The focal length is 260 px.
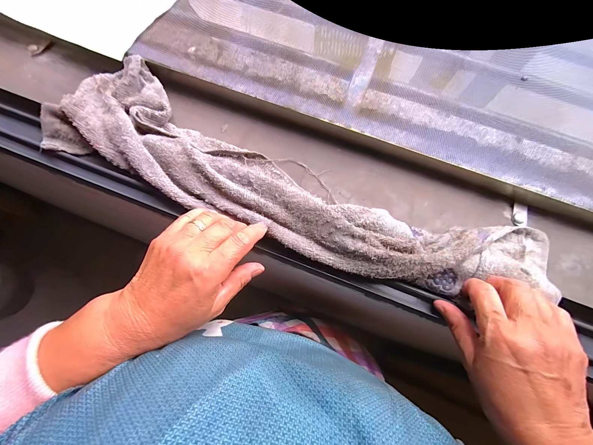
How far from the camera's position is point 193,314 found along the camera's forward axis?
0.198m

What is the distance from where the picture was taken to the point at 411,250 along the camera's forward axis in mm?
248

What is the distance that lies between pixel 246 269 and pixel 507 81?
0.436 meters

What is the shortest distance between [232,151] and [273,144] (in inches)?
2.36

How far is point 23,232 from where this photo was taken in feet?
3.592

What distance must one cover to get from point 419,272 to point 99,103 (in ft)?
1.363

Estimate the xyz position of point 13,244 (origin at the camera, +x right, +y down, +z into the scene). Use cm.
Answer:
(-120.3, 9.2, 108.5)

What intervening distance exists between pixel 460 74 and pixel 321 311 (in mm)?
550

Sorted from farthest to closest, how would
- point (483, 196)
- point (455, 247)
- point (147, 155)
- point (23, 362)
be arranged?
point (483, 196) > point (147, 155) > point (455, 247) > point (23, 362)

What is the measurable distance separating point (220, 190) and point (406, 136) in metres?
0.236

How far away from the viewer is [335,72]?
355mm

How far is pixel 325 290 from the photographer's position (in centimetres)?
65.5

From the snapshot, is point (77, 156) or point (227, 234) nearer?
point (227, 234)

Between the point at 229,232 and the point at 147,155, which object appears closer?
the point at 229,232

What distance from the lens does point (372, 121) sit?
326mm

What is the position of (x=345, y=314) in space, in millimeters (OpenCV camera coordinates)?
(120, 225, 623)

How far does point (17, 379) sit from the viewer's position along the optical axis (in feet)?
0.598

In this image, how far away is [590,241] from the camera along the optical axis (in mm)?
315

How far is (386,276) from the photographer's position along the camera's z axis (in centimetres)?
25.0

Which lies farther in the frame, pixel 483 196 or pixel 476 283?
pixel 483 196

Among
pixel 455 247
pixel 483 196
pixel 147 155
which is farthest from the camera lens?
pixel 483 196

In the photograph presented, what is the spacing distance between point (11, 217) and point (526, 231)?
1.686 metres

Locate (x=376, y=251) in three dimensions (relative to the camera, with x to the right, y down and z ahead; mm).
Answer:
(77, 28, 246)
